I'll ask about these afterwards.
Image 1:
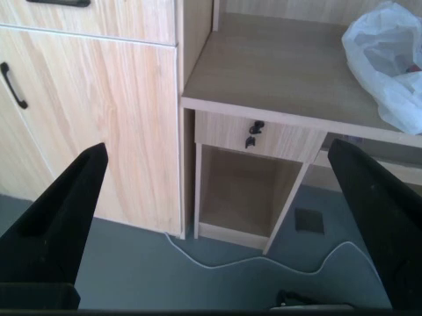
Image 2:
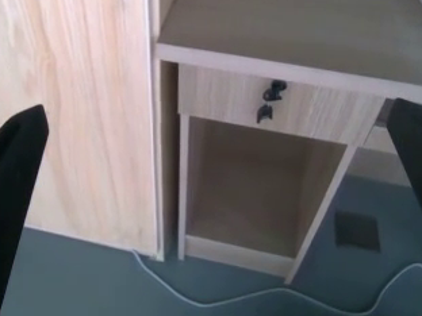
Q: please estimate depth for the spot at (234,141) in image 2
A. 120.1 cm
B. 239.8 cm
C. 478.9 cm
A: A. 120.1 cm
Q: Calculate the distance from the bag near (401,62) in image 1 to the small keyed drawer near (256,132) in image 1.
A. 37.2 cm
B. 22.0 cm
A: A. 37.2 cm
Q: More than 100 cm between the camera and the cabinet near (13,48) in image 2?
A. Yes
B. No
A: B. No
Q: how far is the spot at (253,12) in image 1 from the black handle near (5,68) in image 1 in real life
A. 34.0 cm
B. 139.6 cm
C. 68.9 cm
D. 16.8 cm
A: C. 68.9 cm
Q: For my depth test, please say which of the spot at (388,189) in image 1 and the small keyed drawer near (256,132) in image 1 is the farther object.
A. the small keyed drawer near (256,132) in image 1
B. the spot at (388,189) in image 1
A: A. the small keyed drawer near (256,132) in image 1
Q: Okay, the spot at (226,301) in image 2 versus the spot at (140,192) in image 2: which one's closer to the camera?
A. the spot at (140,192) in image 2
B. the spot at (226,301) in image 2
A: A. the spot at (140,192) in image 2
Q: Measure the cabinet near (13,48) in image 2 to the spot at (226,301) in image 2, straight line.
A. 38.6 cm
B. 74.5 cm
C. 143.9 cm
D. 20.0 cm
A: B. 74.5 cm
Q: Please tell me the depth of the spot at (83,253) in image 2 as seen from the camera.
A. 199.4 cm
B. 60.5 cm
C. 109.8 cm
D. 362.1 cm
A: C. 109.8 cm
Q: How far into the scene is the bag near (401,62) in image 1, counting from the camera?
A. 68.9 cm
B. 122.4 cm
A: A. 68.9 cm
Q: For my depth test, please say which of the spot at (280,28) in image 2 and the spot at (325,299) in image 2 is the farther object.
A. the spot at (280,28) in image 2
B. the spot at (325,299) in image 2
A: B. the spot at (325,299) in image 2
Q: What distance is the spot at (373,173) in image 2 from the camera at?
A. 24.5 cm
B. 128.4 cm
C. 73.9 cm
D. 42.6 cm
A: B. 128.4 cm
